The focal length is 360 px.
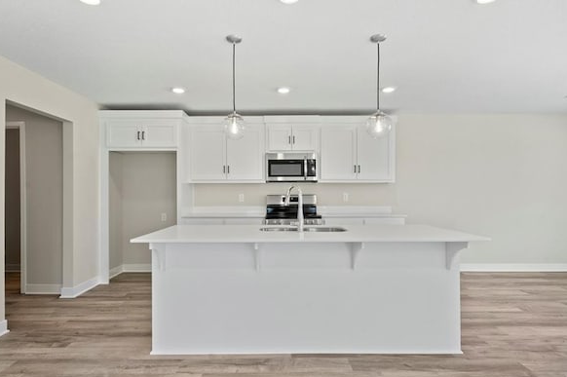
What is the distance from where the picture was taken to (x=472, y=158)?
5.32 meters

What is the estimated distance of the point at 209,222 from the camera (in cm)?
470

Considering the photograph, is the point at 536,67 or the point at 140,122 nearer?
the point at 536,67

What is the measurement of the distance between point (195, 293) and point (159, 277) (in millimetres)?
291

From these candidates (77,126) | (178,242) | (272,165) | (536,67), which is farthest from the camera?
(272,165)

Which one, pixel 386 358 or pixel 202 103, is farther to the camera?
pixel 202 103

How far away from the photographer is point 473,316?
11.3 ft

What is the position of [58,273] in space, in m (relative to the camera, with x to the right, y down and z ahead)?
(-2.60, 0.98, 4.15)

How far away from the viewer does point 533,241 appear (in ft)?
17.5

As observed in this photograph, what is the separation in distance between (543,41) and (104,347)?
13.2 feet

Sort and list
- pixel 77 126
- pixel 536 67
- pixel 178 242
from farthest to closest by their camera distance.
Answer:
pixel 77 126 > pixel 536 67 > pixel 178 242

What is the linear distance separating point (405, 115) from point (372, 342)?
11.8 feet

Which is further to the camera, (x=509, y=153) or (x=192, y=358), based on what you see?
(x=509, y=153)

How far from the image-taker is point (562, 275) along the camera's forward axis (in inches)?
200

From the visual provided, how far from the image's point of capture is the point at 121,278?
4.87 meters

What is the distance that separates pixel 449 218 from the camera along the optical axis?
209 inches

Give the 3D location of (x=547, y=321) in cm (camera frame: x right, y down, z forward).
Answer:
(234, 119, 329)

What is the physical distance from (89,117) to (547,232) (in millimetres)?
6402

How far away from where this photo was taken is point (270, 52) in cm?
293

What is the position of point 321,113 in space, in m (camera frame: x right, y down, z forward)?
(0.53, -1.05, 5.12)

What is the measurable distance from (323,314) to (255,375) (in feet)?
2.15

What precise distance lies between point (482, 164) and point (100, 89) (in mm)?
5105

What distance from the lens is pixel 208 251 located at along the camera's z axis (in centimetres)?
265
